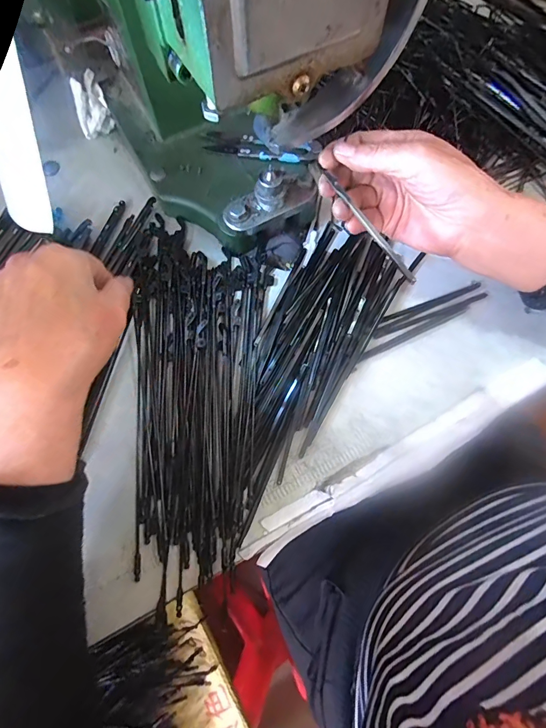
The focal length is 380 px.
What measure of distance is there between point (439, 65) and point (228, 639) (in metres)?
0.890

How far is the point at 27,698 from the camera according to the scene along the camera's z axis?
16.9cm

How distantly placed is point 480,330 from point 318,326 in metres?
0.129

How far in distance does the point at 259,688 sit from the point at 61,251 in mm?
789

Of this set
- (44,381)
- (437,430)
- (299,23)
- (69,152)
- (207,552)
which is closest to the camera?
(299,23)

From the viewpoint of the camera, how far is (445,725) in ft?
0.530

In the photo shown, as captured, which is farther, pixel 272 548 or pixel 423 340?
pixel 423 340

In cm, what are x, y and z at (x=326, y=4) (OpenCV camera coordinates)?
(2.2, -14.6, 15.5)

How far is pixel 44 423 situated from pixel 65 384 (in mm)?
21

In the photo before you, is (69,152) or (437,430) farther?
(69,152)

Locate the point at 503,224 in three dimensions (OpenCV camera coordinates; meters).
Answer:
(0.152, -0.092, 0.251)

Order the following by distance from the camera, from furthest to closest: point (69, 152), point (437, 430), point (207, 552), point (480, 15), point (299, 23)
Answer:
point (480, 15), point (69, 152), point (437, 430), point (207, 552), point (299, 23)

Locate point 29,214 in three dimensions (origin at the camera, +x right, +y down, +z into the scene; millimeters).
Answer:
(-120, -74, 188)

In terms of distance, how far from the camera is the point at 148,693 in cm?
40.3

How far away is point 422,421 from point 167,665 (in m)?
0.391

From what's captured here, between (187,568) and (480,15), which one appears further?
(480,15)

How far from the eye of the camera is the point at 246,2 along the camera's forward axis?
141mm

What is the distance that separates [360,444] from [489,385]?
11.0cm

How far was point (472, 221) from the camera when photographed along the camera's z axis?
253 millimetres

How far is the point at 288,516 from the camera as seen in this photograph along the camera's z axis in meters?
0.263

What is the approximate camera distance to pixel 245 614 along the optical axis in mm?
736

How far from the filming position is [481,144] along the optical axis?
35.0 cm

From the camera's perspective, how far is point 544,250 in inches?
10.06
